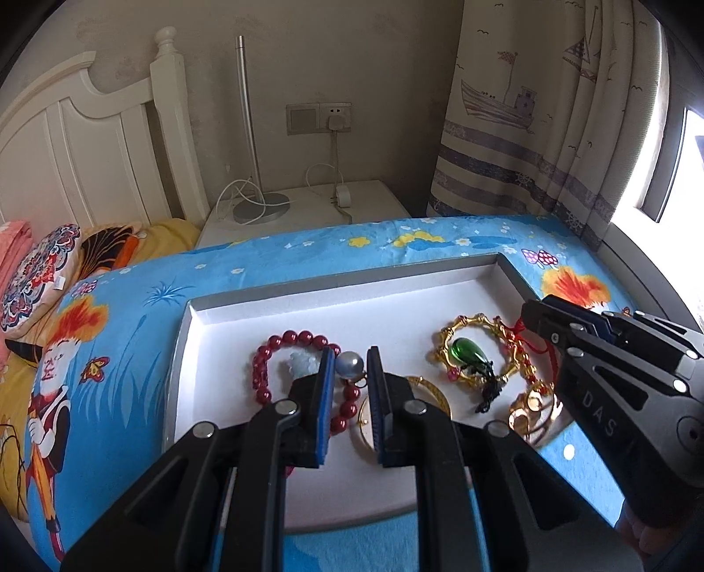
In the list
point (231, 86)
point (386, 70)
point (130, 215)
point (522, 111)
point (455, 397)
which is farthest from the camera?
point (130, 215)

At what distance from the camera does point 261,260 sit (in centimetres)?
26.8

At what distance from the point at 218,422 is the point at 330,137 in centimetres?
73.1

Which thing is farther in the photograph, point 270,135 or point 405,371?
point 270,135

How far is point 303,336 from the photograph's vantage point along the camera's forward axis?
196 mm

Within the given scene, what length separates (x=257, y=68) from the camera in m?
0.492

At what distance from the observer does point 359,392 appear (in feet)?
0.555

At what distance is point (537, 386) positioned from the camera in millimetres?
153

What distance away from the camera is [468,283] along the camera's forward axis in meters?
0.249

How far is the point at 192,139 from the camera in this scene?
0.558 metres

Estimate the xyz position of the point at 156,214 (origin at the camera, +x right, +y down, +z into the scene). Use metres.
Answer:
(-0.587, -0.226, 0.648)

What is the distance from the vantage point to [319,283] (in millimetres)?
215

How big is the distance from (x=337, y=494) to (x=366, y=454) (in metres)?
0.031

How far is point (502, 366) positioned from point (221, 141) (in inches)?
30.92

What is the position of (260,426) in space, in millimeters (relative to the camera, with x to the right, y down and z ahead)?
(-25, 38, 65)

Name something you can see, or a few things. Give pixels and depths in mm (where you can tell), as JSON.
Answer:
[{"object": "white bedside table", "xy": [308, 207], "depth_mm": 653}, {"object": "white headboard", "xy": [88, 154]}, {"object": "red cord", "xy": [554, 361]}, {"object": "gold bangle", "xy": [434, 390]}, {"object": "red bead bracelet", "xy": [264, 365]}, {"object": "green pendant", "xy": [469, 352], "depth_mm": 185}]

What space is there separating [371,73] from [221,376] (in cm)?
76.6

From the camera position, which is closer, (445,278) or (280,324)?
(280,324)
